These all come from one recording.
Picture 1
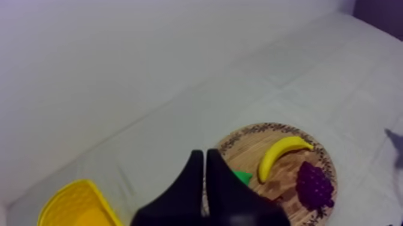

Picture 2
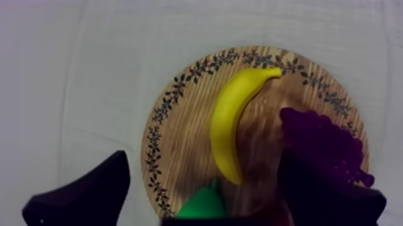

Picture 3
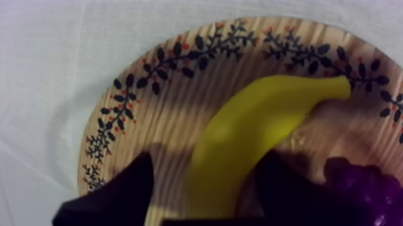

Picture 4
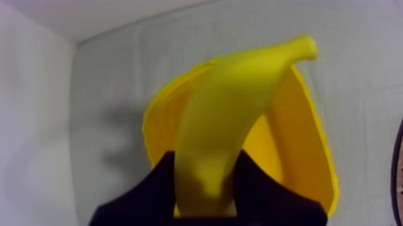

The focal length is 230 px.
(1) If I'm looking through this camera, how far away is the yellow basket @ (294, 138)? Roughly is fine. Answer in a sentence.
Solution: I'd say 28 cm.
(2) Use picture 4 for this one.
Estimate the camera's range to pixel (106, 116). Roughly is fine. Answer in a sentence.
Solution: It's about 39 cm away.
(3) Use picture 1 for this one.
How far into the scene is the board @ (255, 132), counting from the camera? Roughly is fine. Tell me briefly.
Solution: Estimated at 60 cm.
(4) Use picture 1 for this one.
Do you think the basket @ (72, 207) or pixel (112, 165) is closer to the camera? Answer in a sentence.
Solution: Pretty sure it's the basket @ (72, 207).
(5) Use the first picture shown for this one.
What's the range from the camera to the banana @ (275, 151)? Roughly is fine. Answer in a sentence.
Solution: Its depth is about 52 cm.
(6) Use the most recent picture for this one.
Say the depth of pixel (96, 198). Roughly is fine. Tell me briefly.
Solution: Approximately 38 cm.
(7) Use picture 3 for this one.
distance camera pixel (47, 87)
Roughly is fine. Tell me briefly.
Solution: 18 cm.
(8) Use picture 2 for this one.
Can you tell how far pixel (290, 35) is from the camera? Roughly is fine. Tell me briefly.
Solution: Around 29 cm.
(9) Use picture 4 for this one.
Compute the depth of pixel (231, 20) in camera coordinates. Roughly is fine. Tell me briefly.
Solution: About 37 cm from the camera.
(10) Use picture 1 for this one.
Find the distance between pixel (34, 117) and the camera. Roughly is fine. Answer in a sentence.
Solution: It's about 49 cm away.
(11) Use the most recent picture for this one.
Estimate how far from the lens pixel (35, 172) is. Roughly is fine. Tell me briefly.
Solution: About 33 cm from the camera.
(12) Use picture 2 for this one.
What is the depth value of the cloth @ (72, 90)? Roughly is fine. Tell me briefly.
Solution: Maybe 41 cm.
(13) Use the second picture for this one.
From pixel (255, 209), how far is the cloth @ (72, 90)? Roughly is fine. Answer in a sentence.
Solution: The distance is about 39 cm.
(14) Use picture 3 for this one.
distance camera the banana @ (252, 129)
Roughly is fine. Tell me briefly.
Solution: Maybe 12 cm.
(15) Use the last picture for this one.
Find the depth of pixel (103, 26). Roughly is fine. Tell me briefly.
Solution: Close to 41 cm.
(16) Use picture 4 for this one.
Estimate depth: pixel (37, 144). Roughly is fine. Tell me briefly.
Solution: Approximately 35 cm.
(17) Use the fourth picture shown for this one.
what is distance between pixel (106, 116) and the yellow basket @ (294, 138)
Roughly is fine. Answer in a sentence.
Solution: I get 31 cm.
